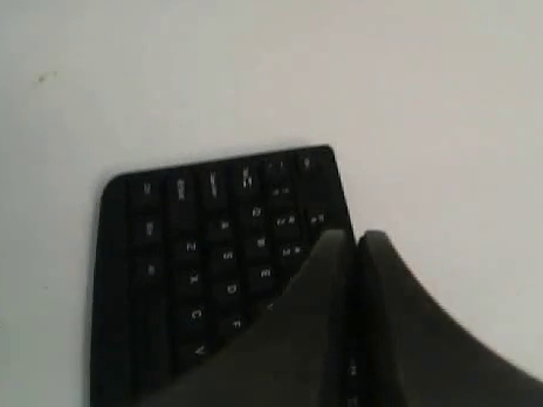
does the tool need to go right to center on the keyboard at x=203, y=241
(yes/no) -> No.
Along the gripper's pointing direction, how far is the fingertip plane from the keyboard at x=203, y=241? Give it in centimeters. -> Looks like 18.2 cm.
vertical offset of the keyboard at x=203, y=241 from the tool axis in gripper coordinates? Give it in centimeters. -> You'd move 9.1 cm down.
